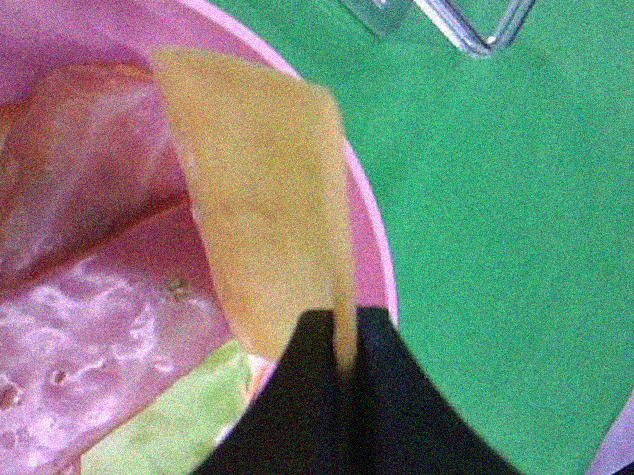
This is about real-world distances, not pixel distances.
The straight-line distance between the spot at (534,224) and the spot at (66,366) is 19.0 cm.
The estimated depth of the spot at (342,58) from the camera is 22.5 cm.
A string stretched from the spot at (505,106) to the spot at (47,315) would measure 18.0 cm.
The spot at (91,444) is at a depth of 17.1 cm.
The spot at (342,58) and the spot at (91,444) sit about 13.0 cm from each other.
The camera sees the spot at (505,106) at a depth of 26.7 cm.
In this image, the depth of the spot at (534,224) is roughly 28.6 cm.
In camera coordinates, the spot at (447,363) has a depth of 27.2 cm.
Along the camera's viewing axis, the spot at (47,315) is 15.8 cm out.
